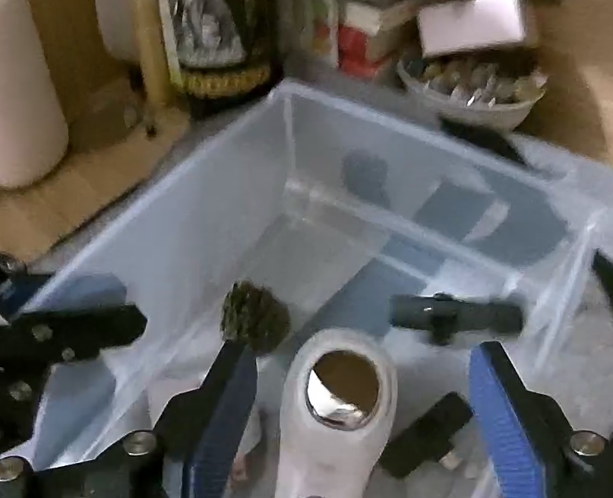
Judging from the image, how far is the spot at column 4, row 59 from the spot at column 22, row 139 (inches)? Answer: 2.6
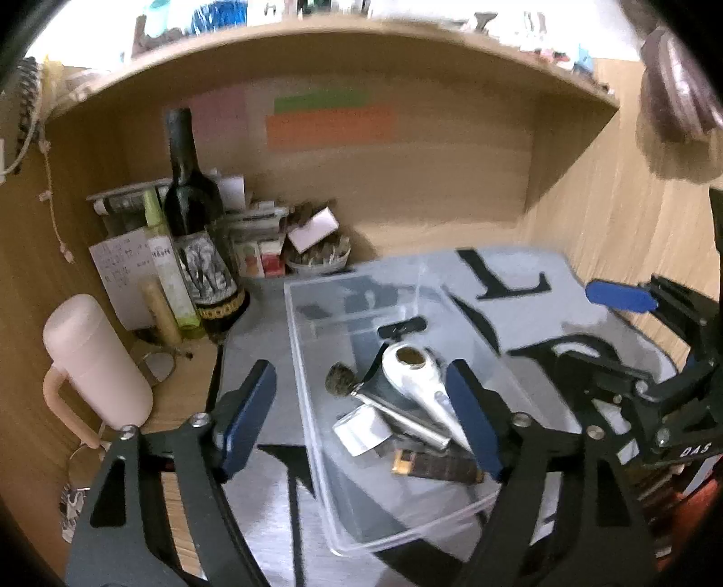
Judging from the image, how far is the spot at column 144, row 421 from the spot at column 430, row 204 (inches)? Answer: 22.4
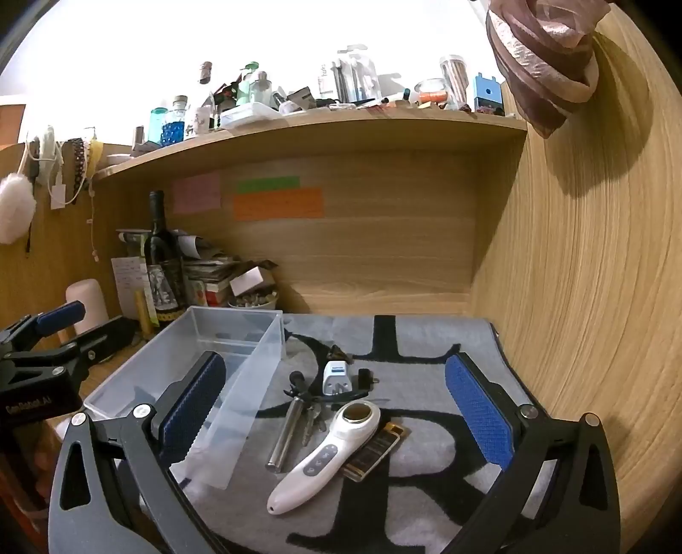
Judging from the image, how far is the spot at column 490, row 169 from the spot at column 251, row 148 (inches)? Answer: 16.4
